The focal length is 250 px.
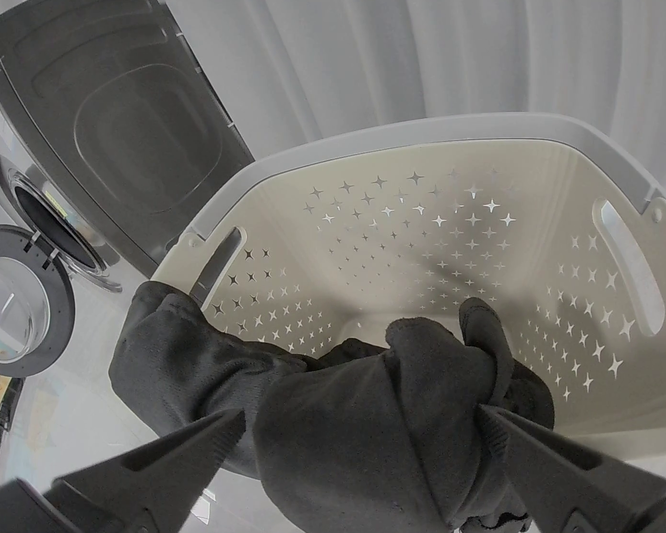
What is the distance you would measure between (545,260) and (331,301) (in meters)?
0.34

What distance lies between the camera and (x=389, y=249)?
0.35 m

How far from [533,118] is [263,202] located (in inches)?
12.18

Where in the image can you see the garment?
(353, 437)

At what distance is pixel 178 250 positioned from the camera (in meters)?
0.23

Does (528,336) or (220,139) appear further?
(220,139)

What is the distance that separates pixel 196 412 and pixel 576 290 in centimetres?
31.5

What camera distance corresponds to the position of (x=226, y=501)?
0.34 meters

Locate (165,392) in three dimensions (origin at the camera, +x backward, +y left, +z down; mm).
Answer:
(-115, 96, 68)

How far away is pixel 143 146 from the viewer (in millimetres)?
366

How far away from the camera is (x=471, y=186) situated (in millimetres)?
235

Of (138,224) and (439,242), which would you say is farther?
(138,224)

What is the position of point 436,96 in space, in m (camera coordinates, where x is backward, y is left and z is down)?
(-0.390, -0.185, -0.320)

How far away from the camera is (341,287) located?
44.1 centimetres

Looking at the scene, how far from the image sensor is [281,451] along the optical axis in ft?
0.28

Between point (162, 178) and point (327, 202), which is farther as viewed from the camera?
point (162, 178)

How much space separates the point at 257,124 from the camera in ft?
1.88

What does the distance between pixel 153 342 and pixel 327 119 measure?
1.762 feet
